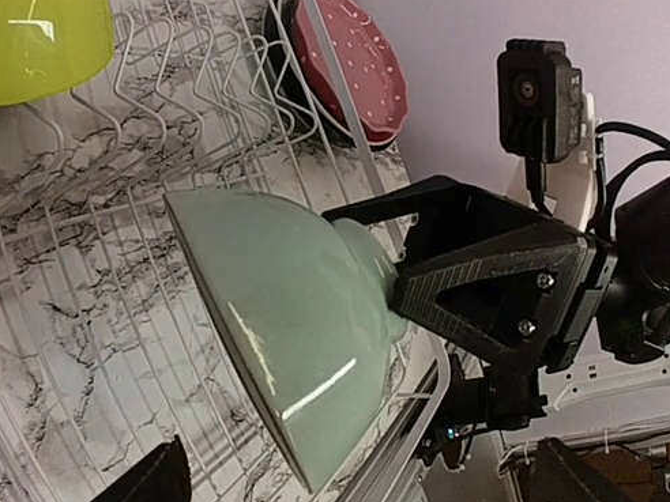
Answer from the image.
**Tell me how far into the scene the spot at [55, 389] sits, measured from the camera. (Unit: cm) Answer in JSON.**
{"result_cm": 21.4}

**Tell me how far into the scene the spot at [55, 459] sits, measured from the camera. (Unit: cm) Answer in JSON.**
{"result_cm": 20.0}

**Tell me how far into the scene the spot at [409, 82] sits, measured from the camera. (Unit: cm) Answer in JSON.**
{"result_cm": 71.7}

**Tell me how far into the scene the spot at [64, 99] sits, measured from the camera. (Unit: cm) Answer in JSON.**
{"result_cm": 25.6}

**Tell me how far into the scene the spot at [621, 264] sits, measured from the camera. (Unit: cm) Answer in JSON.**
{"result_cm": 23.3}

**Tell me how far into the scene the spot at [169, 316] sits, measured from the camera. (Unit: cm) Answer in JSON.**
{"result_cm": 29.3}

